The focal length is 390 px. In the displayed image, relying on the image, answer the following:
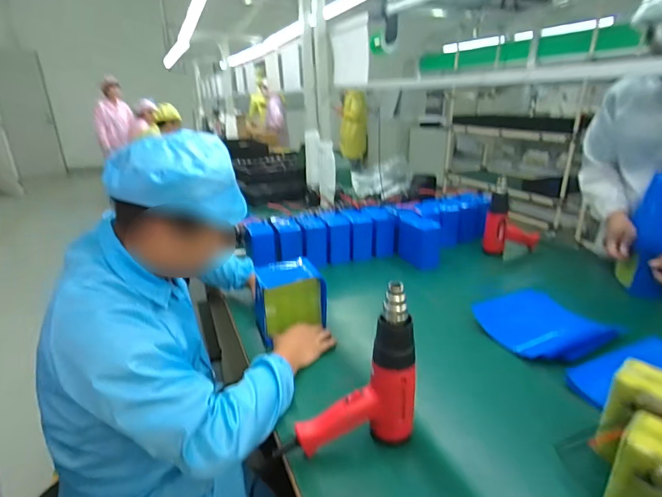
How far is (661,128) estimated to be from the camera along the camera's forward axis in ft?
3.30

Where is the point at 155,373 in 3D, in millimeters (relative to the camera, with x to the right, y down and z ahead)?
(-261, 185, 579)

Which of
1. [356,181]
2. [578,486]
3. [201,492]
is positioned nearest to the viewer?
[578,486]

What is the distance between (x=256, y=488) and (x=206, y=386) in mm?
368

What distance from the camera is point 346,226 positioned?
1.27 metres

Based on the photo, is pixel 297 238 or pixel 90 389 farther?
pixel 297 238

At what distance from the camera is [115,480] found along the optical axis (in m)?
0.71

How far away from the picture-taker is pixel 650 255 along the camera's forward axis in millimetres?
1015

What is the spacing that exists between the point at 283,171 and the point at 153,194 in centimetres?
151.5

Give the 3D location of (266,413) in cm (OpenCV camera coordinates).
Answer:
(-10.9, 28.1, 66.2)

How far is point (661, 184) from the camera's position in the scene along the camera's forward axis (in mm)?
998

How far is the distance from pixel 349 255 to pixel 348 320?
242 mm

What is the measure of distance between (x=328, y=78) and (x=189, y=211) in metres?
1.21

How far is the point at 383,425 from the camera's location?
1.993 ft

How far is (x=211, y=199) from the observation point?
2.044 feet

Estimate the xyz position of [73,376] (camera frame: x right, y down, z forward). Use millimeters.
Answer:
(-372, 184, 563)

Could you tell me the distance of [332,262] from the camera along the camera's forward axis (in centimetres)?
132.9

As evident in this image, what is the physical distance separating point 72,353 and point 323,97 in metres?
1.38

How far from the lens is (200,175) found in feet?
1.97

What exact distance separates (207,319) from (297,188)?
0.87 metres

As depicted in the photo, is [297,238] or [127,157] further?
[297,238]

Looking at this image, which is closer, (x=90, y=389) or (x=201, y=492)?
(x=90, y=389)

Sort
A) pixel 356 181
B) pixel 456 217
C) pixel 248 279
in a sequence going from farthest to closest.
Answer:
pixel 356 181 → pixel 456 217 → pixel 248 279
